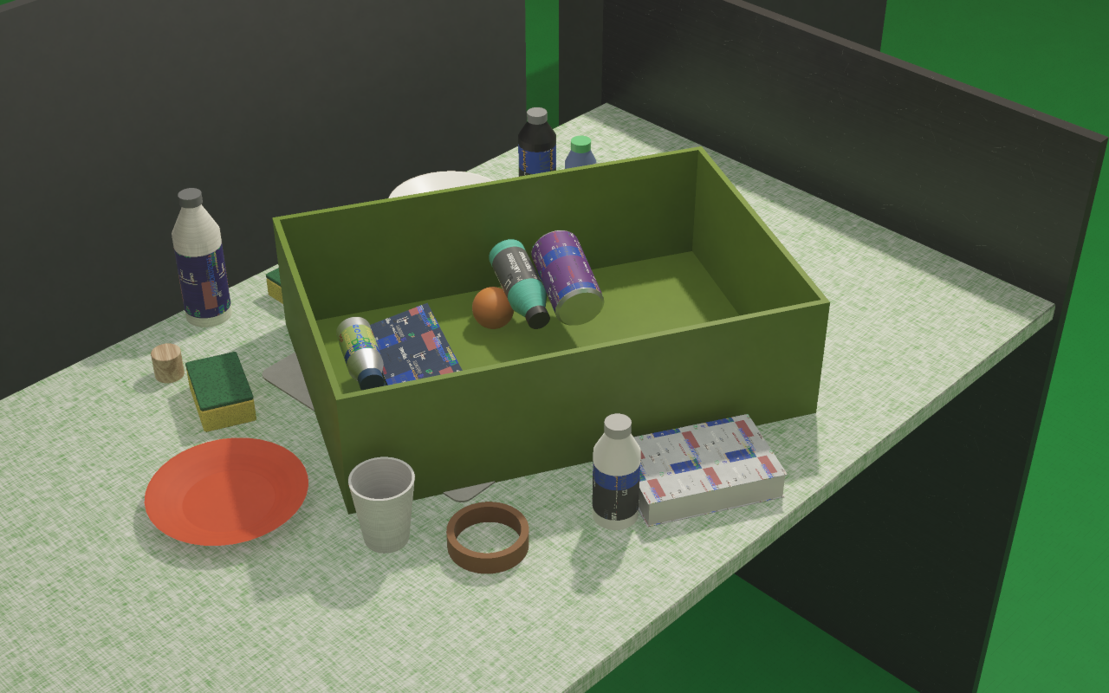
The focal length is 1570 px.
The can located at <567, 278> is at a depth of 2.0 meters.
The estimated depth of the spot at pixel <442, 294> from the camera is 2.2 meters.
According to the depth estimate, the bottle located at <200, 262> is 2.1 meters from the camera.
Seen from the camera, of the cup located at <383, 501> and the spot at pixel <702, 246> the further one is the spot at pixel <702, 246>.
